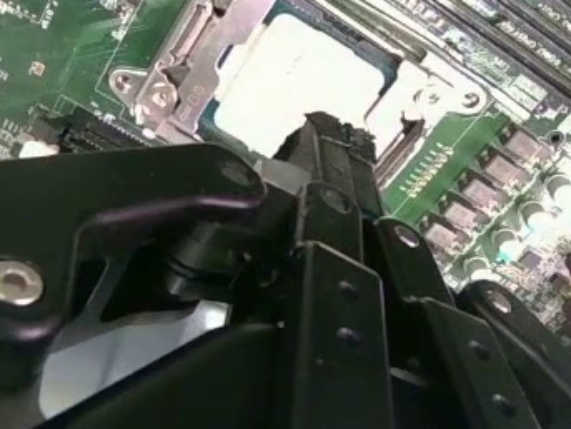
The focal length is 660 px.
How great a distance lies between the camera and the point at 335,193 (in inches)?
4.84

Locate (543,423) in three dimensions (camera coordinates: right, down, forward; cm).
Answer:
(3.9, 3.2, 10.1)

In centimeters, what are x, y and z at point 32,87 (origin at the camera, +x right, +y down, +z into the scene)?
(-8.1, -4.1, 21.0)

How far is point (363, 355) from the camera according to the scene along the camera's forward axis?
0.081 meters

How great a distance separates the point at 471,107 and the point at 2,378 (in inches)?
6.75

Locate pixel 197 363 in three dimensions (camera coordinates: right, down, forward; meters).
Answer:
(-0.010, 0.017, 0.077)

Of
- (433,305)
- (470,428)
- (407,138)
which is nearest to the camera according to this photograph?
(470,428)

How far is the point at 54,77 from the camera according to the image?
0.682 feet

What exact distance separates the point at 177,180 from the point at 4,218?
29 mm

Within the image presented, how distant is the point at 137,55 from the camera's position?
0.666ft

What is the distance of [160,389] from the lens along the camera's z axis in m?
0.071

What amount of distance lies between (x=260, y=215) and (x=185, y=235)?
1.5 centimetres

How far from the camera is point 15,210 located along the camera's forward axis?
0.258 ft

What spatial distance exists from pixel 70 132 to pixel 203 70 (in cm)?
4.6

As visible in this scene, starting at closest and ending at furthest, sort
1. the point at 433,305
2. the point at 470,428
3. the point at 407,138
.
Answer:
the point at 470,428, the point at 433,305, the point at 407,138

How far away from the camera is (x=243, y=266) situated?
11.2 centimetres

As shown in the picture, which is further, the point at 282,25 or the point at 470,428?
the point at 282,25

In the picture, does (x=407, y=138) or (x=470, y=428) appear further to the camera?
(x=407, y=138)

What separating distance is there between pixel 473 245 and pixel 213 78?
109 millimetres

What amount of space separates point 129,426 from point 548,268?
208 millimetres

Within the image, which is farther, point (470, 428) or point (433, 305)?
point (433, 305)

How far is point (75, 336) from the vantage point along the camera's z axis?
3.65 inches

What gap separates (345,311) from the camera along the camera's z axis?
8.7 cm
